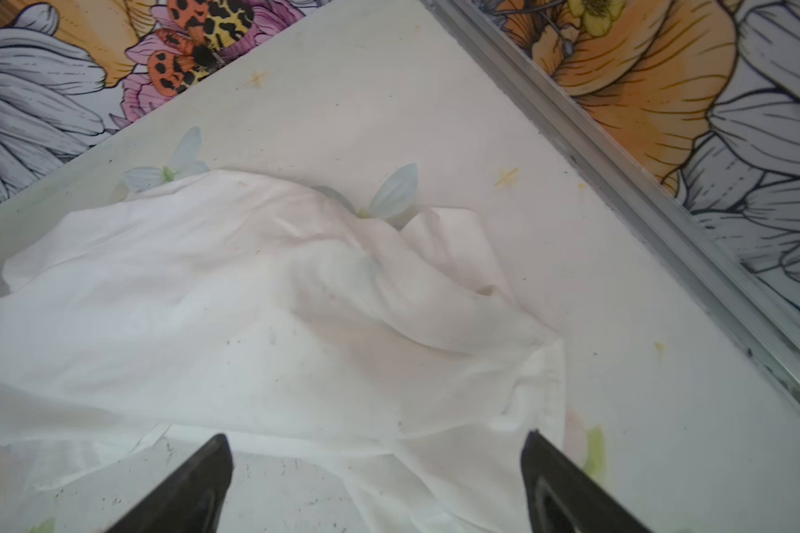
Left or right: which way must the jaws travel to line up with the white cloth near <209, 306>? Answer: Left
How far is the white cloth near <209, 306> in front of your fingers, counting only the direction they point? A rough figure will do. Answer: About 13 cm
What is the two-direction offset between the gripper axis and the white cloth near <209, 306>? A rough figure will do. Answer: Left: 12 cm; down: 3 cm
